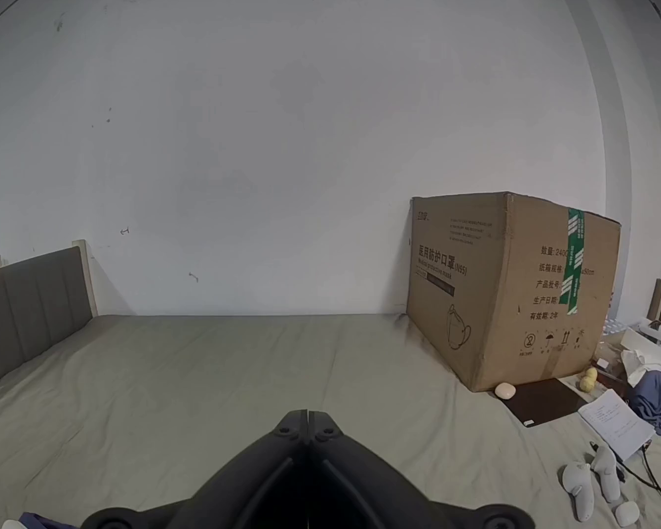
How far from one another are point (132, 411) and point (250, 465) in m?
0.656

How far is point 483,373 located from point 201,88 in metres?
1.430

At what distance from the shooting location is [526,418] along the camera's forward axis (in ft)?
1.619

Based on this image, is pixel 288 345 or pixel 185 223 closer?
pixel 288 345

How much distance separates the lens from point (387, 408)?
57.3 cm

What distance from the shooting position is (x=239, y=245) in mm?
1118

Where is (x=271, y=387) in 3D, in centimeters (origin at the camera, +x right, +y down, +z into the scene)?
(-14.3, 30.4, 63.8)

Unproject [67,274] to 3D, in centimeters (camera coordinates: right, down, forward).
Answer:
(-115.3, 0.8, 87.7)

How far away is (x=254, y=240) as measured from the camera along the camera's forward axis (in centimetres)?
112.2

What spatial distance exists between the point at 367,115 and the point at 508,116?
2.373 ft

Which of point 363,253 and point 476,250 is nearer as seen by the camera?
point 476,250

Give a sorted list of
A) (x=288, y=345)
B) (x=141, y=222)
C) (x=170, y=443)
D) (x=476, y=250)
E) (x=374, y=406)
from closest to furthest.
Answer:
(x=170, y=443) < (x=374, y=406) < (x=476, y=250) < (x=288, y=345) < (x=141, y=222)

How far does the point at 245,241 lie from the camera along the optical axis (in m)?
1.118

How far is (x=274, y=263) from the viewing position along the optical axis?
1.145m

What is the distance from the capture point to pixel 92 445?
0.342 metres

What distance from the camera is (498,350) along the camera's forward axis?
1.997 feet

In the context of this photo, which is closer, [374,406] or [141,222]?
[374,406]

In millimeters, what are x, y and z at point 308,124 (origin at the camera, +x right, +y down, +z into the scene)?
(-79, -569, 1054)

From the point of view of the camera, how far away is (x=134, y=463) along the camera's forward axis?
0.337 meters

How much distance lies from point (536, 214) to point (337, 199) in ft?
2.442

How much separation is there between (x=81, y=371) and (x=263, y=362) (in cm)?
59.0

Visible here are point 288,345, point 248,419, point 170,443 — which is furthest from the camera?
point 288,345

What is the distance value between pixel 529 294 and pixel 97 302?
174.0 centimetres
